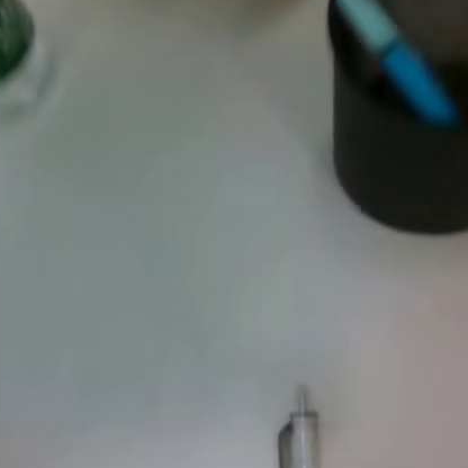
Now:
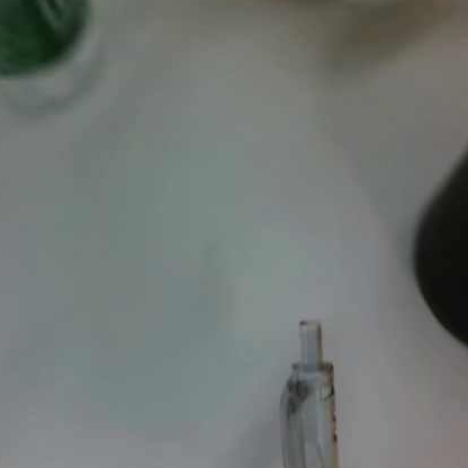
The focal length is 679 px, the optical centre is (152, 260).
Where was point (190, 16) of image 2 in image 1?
[119, 11]
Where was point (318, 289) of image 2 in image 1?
[259, 215]
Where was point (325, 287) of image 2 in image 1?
[265, 212]
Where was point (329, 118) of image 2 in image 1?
[247, 71]
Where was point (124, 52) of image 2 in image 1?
[70, 54]
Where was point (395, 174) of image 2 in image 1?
[309, 106]
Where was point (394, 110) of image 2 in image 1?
[300, 52]
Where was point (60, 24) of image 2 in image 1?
[4, 44]
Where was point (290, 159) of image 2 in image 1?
[220, 112]
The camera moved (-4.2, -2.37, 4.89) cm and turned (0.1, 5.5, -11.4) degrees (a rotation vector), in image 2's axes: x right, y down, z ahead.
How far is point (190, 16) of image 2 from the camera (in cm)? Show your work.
In image 1: (119, 11)
Lens distortion: small
With the camera's turn undone = (119, 11) rotated by (-0.1, -5.5, 11.4) degrees = (104, 3)
Shift in x = 104 - 190 = -86 px
Pixels from centre = 104 - 152 = -48 px
Depth = (focal length * move right - pixels from centre * move ahead) / shift = (679 * (-4.2) - (-48) * 4.89) / (-86) = (-2851.8 - (-234.72)) / (-86) = -2617.08 / (-86) = 30.4 cm
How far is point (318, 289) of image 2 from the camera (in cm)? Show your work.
In image 1: (259, 215)
Lens distortion: small
With the camera's turn undone = (259, 215) rotated by (-0.1, -5.5, 11.4) degrees = (200, 232)
Shift in x = 200 - 318 = -118 px
Pixels from centre = 200 - 152 = 48 px
Depth = (focal length * move right - pixels from centre * move ahead) / shift = (679 * (-4.2) - 48 * 4.89) / (-118) = (-2851.8 - 234.72) / (-118) = -3086.52 / (-118) = 26.2 cm
